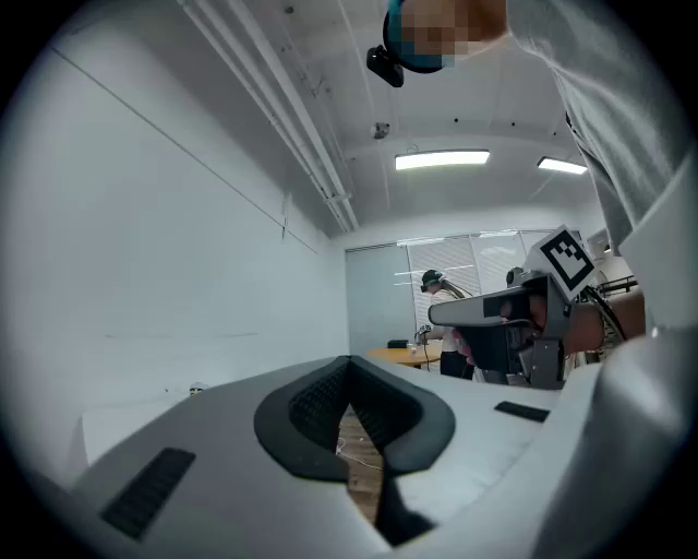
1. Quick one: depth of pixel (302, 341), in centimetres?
180.7 cm
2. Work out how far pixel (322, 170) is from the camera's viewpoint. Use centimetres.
170.8 cm
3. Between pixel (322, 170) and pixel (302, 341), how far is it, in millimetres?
1998 mm
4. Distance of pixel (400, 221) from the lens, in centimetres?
283.2 cm
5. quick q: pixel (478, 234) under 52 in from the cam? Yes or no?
No
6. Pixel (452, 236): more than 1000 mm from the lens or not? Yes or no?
Yes
